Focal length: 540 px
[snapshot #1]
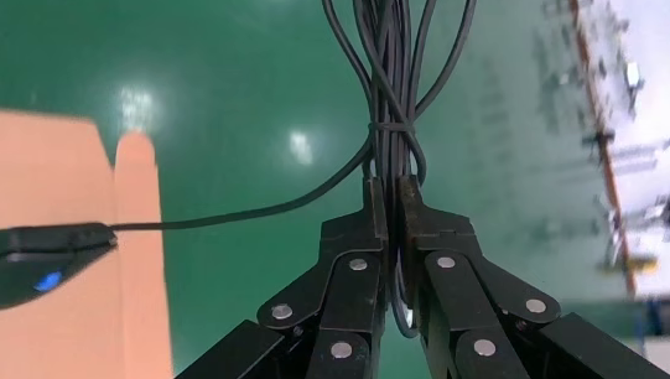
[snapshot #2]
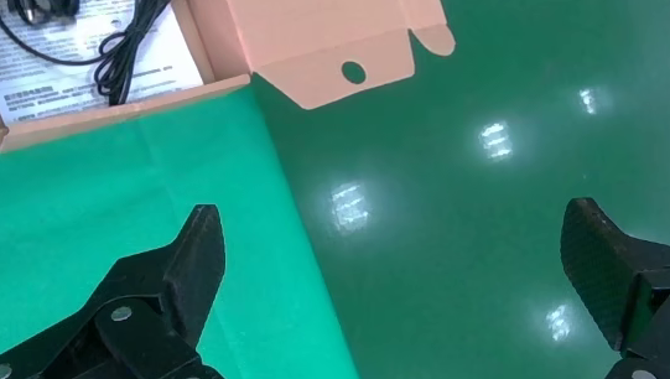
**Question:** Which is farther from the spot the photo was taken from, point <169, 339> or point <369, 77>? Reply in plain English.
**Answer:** It would be point <369, 77>.

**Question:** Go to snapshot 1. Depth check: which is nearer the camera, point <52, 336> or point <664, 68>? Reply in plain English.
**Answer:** point <52, 336>

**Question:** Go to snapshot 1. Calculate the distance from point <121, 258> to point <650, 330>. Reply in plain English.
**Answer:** My estimate is 205.0 inches.

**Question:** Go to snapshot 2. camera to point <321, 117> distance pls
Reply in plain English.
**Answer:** 20.8 inches from the camera.

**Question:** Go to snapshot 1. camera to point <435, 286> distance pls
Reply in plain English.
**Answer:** Somewhere near 4.2 inches.

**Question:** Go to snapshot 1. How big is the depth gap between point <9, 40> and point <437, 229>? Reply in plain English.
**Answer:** It's 17.8 inches deeper.

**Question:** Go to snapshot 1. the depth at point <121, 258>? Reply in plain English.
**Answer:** Depth: 21.8 inches.

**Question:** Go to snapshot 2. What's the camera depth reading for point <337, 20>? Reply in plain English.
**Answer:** 18.6 inches or so.

